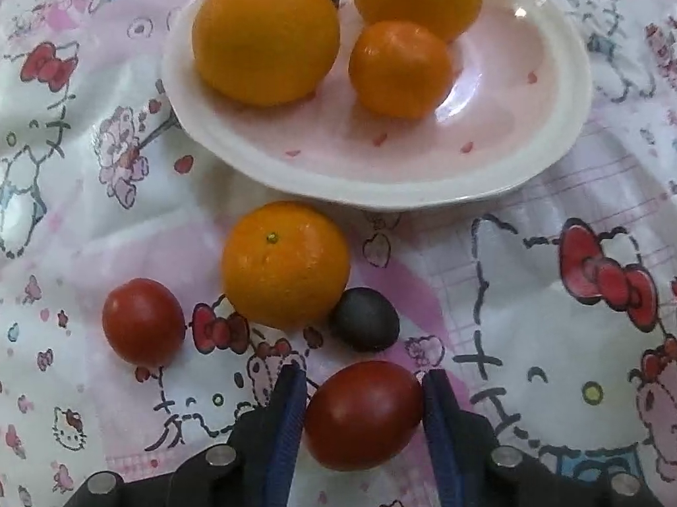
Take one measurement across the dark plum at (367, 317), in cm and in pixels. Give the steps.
True size ≈ 2.2 cm
Edges: (350, 348), (382, 294)
Apparent size = √((382 - 350)² + (348 - 294)²) = 63 px
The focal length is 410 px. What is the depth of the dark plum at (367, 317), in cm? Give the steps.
Depth = focal length × true size / apparent size = 410 × 2.2 / 63 = 14.3 cm
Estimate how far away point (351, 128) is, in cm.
16.5
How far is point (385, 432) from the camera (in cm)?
11.0
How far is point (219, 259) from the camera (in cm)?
15.0
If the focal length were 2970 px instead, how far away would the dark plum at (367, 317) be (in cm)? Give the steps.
Depth = focal length × true size / apparent size = 2970 × 2.2 / 63 = 103.7 cm
